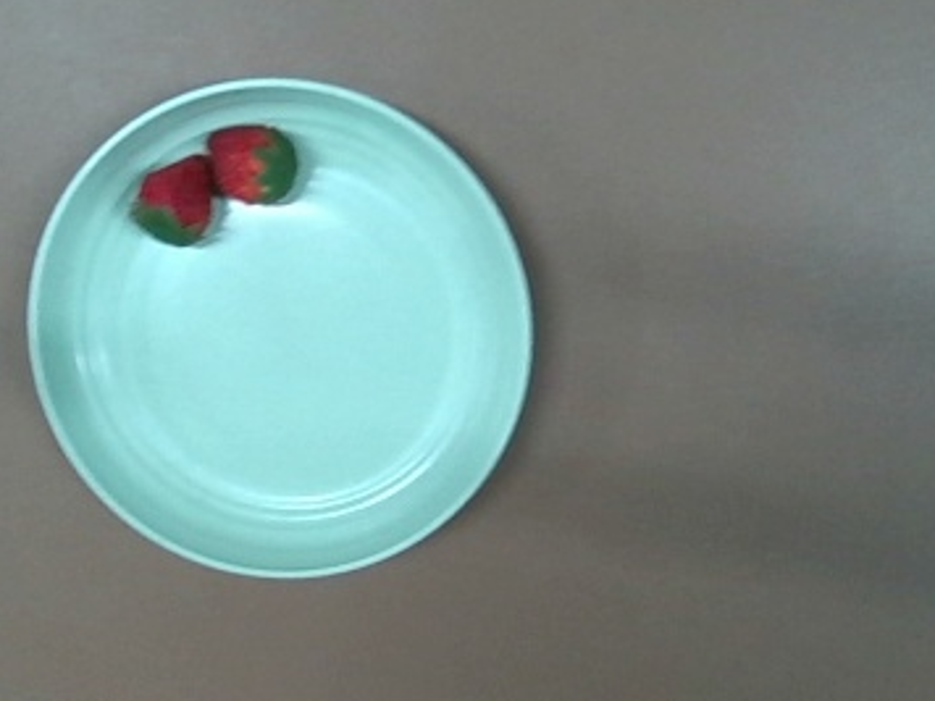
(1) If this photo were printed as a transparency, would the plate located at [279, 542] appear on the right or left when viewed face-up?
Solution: Left.
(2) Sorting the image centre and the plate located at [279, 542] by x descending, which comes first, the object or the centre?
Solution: The centre.
